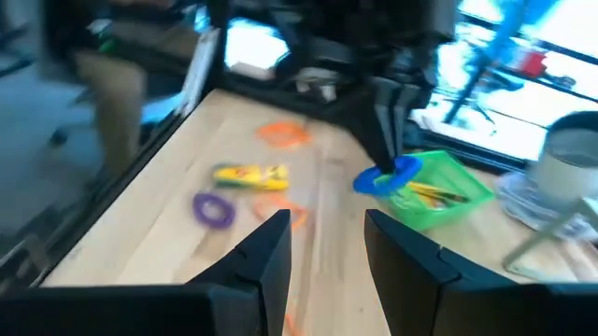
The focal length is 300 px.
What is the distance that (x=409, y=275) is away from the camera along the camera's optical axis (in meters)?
0.071

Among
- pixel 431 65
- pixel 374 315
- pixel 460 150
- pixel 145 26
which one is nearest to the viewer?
pixel 431 65

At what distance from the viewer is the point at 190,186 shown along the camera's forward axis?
37.4 centimetres

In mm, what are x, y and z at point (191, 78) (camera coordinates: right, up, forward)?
(-188, 146, 496)

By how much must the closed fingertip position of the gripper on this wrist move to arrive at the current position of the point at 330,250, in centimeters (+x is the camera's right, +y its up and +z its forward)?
(1.9, -8.0, 24.9)

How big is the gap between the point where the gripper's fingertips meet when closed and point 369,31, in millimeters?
190

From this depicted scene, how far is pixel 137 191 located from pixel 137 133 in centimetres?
90.6

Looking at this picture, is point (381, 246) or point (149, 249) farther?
point (149, 249)

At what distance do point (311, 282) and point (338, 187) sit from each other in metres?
0.168

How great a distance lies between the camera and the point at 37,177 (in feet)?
4.171

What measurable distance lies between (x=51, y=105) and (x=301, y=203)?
187.1 cm

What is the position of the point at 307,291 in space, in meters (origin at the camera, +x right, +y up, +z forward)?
(0.002, -0.127, 0.309)

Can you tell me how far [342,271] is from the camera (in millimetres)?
340

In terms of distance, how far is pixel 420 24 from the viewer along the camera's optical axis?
21.9cm

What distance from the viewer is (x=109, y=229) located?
30.1 cm

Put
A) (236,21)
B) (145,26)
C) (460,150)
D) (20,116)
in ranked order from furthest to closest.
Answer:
(20,116)
(145,26)
(460,150)
(236,21)

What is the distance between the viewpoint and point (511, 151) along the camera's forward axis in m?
0.691

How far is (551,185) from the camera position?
1.533 ft

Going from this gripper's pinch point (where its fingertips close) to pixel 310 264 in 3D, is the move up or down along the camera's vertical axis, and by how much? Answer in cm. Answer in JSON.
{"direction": "down", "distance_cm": 8.9}

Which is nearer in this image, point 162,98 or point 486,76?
point 162,98

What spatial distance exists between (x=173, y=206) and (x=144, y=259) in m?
0.070

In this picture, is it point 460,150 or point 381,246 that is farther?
point 460,150

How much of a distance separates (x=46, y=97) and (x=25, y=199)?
0.777 meters

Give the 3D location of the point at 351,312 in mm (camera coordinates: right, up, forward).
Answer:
(47, -146, 305)

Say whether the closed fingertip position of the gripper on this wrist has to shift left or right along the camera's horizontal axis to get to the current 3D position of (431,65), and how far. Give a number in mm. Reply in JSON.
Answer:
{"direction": "right", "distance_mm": 107}

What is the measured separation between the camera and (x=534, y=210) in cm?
50.5

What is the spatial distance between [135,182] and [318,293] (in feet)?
0.805
